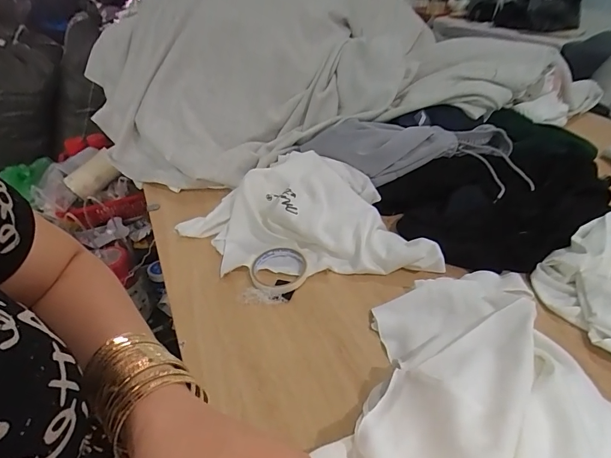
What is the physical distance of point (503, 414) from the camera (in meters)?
0.328

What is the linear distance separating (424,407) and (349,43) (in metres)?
0.748

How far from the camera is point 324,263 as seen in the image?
22.83 inches

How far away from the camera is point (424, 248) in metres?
0.549

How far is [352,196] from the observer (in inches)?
25.96

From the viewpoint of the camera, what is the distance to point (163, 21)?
2.893 ft

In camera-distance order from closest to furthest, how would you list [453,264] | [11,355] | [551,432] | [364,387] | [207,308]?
1. [11,355]
2. [551,432]
3. [364,387]
4. [207,308]
5. [453,264]

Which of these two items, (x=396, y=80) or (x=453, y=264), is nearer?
(x=453, y=264)

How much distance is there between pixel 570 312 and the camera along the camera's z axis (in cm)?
49.0

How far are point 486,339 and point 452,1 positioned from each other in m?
2.242

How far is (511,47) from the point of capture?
78.2cm

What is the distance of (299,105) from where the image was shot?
83.6cm

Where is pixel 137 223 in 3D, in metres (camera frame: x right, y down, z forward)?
(-0.503, -0.017, 1.123)

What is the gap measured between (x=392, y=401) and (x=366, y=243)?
0.867 ft

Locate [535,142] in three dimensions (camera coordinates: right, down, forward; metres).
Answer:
(0.446, -0.168, 0.726)

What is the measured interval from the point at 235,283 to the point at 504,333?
35.5 centimetres

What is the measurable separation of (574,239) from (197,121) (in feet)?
2.493

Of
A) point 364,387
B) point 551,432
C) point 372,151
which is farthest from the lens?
point 372,151

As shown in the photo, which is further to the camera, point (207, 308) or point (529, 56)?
point (529, 56)

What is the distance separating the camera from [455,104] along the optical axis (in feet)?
2.379

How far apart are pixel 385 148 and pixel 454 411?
43.7 centimetres

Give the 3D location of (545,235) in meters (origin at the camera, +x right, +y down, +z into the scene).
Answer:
(0.363, 0.009, 0.566)

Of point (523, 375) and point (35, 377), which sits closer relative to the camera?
point (35, 377)
